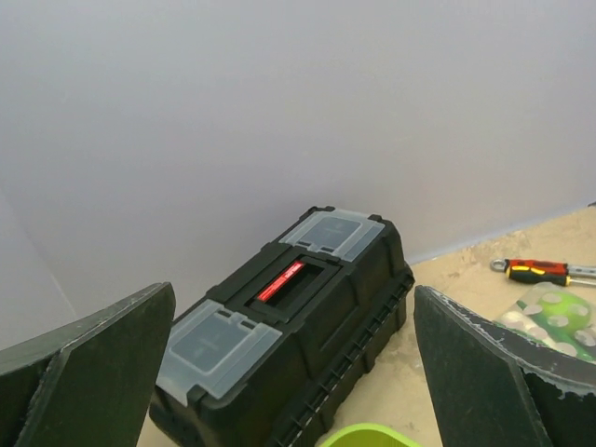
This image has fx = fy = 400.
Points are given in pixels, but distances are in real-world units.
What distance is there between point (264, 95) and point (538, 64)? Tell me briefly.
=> Point (264, 95) and point (538, 64) sit about 52 cm from each other.
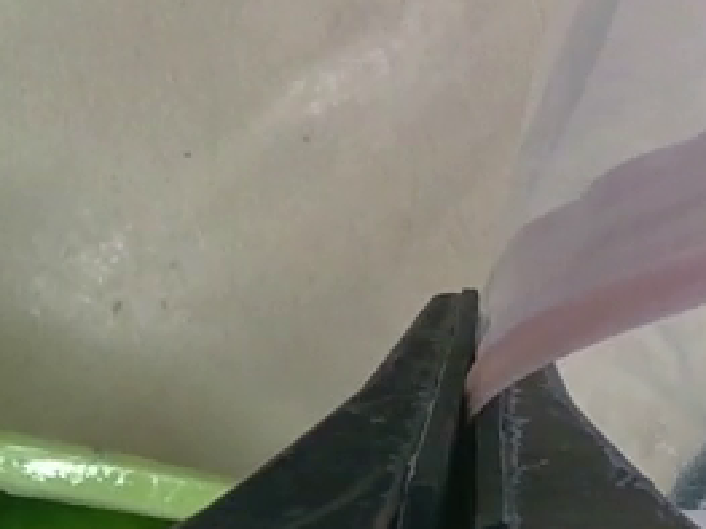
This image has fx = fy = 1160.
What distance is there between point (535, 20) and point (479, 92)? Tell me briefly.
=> Point (535, 20) and point (479, 92) sit about 3 cm from each other.
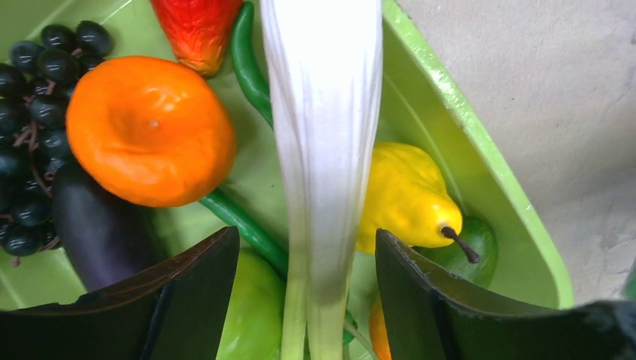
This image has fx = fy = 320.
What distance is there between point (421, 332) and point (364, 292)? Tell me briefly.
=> Point (421, 332) and point (364, 292) sit about 17 cm from each other.
